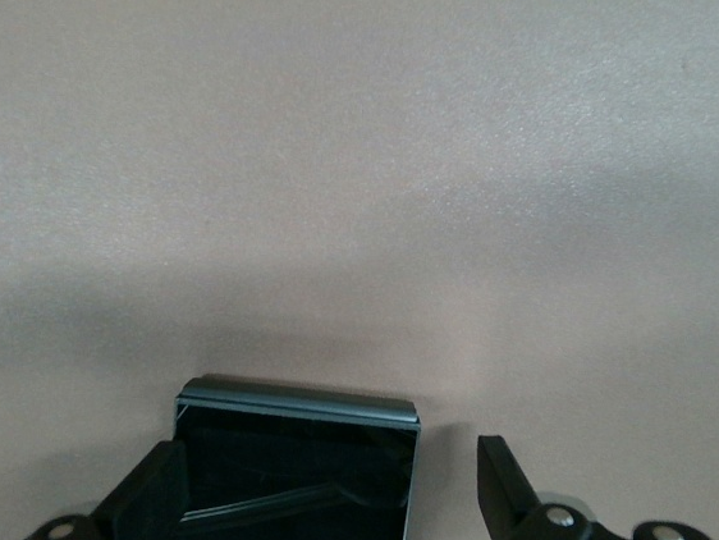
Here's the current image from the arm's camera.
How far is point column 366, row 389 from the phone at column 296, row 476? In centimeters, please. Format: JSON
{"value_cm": 3.3}
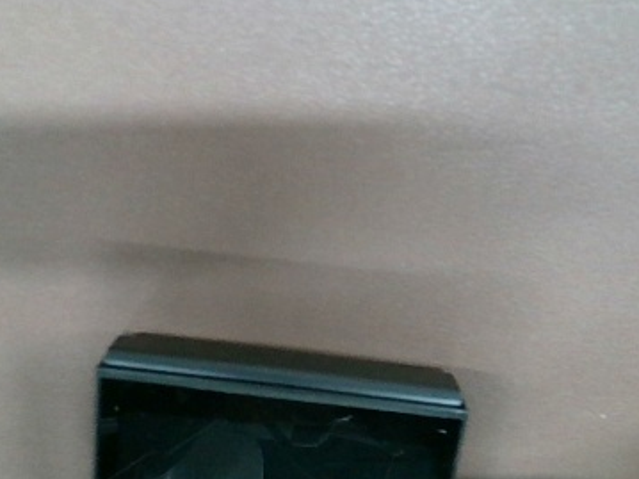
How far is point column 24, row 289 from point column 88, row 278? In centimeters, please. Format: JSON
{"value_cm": 1.4}
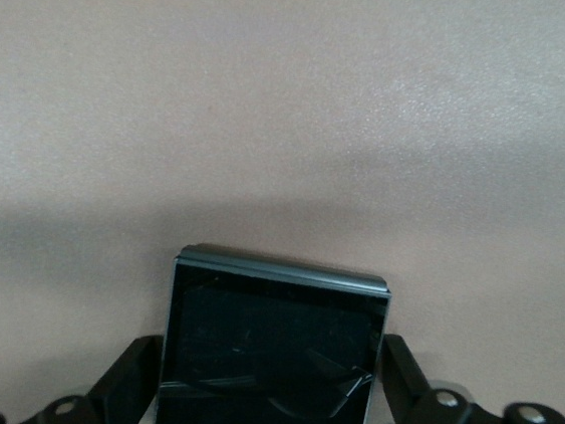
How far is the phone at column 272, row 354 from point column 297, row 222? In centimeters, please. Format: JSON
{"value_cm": 4.5}
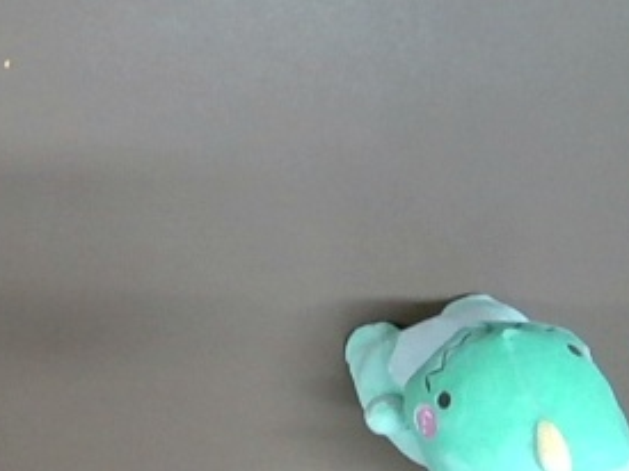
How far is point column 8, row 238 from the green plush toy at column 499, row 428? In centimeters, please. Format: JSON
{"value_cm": 31.4}
